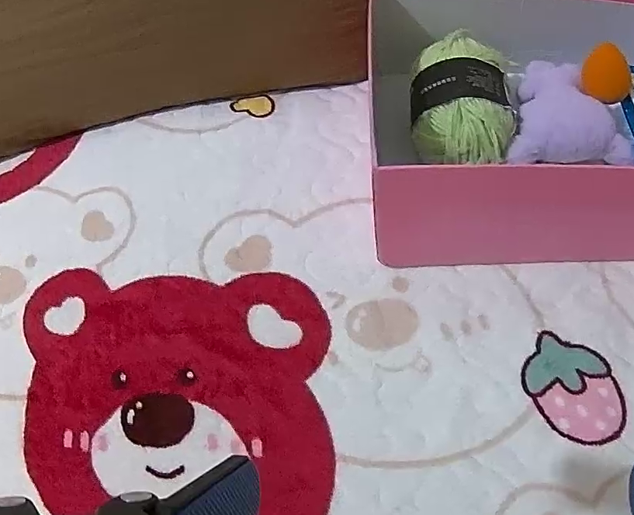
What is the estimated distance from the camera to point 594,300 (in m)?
0.375

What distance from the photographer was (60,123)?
50.3cm

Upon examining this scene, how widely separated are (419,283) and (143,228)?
0.729ft

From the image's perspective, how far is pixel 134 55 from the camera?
0.459 m

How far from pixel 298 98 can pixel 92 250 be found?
0.712ft

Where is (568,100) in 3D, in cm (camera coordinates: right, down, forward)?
(18.3, -12.3, 39.7)

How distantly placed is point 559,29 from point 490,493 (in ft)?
1.241

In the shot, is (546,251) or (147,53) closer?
(546,251)

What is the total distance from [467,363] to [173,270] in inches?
8.84

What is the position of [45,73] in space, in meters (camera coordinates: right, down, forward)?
(-0.248, -0.166, 0.459)

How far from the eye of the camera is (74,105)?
0.489 m

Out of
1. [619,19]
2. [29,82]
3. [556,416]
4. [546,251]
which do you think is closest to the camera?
[556,416]

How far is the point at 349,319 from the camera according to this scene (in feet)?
1.287

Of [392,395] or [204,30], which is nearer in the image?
[392,395]

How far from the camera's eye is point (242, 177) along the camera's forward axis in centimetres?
46.4

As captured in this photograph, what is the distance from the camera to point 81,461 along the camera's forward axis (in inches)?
14.10

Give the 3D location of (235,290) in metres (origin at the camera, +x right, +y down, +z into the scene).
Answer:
(-0.059, 0.023, 0.413)

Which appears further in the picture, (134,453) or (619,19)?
(619,19)

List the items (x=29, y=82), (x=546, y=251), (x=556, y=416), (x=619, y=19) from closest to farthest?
(x=556, y=416), (x=546, y=251), (x=619, y=19), (x=29, y=82)

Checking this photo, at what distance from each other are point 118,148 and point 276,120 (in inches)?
5.78

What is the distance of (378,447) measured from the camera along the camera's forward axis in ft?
1.123

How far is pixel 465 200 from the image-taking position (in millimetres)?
334

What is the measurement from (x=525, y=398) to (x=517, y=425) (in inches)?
0.76
